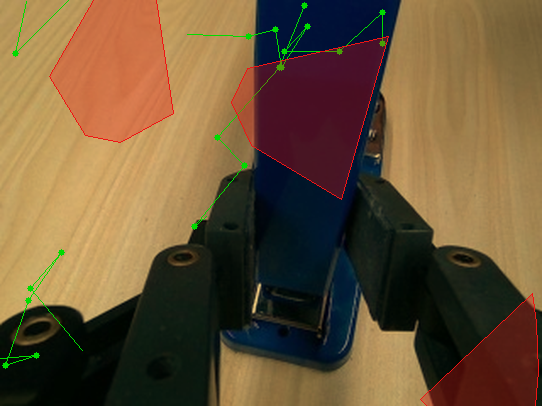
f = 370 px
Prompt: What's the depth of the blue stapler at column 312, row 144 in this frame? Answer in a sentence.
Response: The blue stapler at column 312, row 144 lies at roughly 3.1 inches from the camera.

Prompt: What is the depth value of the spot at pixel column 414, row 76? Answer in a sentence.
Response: The spot at pixel column 414, row 76 has a depth from the camera of 8.0 inches.

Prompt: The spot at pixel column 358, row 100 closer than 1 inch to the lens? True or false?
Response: false

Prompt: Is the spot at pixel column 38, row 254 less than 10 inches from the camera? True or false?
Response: true

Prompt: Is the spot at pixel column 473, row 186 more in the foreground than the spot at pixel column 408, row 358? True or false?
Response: false

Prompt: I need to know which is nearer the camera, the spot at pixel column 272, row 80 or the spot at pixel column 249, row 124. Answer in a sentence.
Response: Of the two, the spot at pixel column 272, row 80 and the spot at pixel column 249, row 124, the one nearest the camera is the spot at pixel column 272, row 80.

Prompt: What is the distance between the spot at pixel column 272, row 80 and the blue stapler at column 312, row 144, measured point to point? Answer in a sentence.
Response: The Euclidean distance from the spot at pixel column 272, row 80 to the blue stapler at column 312, row 144 measures 0.6 inches.

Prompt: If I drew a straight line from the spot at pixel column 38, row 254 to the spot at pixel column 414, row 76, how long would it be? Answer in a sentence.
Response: Measured in 3D, the distance from the spot at pixel column 38, row 254 to the spot at pixel column 414, row 76 is 8.2 inches.

